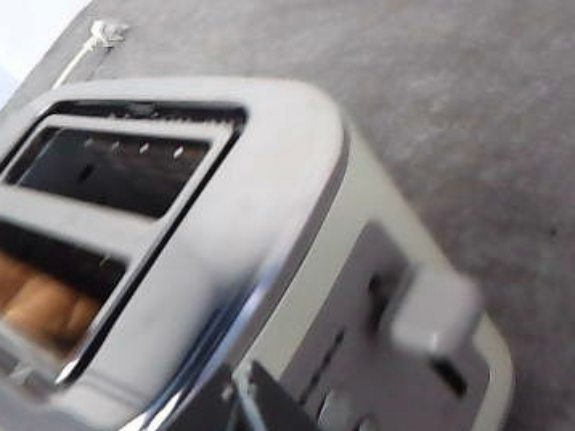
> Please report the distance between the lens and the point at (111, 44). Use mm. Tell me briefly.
The estimated depth of the point at (111, 44) from the camera is 879 mm.
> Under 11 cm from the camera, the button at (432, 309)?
No
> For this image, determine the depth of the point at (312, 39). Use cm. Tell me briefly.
Relative to the camera, the point at (312, 39) sits at a depth of 63 cm.
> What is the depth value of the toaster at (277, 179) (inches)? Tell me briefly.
The z-distance from the camera to the toaster at (277, 179) is 9 in.
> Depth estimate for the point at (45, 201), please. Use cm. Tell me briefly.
Seen from the camera, the point at (45, 201) lies at a depth of 30 cm.
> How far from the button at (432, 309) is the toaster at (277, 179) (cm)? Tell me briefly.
The distance from the toaster at (277, 179) to the button at (432, 309) is 6 cm.
